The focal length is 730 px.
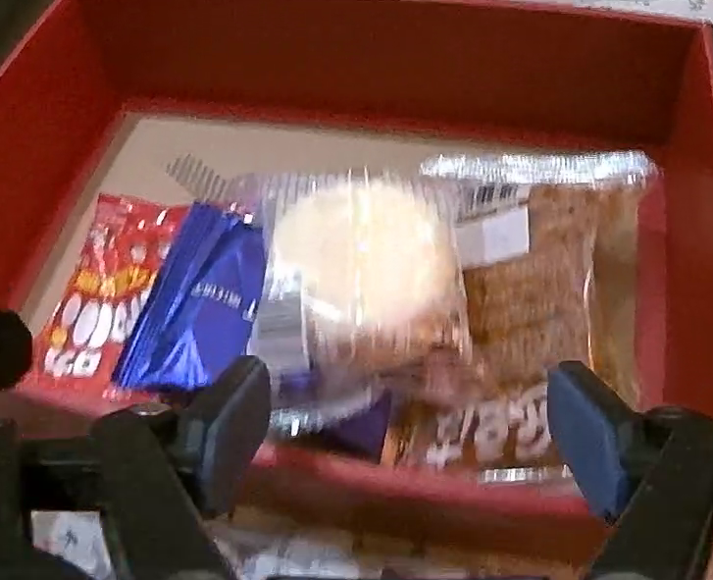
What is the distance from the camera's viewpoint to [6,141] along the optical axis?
0.927ft

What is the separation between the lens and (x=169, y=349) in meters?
0.24

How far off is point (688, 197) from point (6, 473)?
237 mm

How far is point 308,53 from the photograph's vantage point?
0.30m

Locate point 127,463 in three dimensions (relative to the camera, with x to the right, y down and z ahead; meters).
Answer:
(-0.027, 0.021, 0.083)

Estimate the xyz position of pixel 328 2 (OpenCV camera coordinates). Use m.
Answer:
(-0.012, -0.114, 0.276)

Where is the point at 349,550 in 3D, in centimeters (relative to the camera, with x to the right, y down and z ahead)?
(-0.3, 8.2, 22.0)

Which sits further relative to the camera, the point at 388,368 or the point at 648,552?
the point at 388,368

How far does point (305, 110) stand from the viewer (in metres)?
0.33

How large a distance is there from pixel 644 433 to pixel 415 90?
0.762ft

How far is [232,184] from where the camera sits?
1.037ft

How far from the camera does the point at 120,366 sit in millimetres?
236

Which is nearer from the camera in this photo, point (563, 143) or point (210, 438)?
point (210, 438)

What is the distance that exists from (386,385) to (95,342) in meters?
0.11

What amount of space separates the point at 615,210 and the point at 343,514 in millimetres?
133

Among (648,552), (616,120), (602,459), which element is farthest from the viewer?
(616,120)

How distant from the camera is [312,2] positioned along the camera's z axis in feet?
0.91

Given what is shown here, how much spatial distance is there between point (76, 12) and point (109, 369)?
173 mm

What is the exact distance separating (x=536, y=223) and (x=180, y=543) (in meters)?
0.20

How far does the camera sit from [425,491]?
168 mm

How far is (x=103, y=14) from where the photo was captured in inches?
12.08

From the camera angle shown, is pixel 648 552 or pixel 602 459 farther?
pixel 602 459

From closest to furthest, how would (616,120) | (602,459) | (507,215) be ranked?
(602,459) < (507,215) < (616,120)
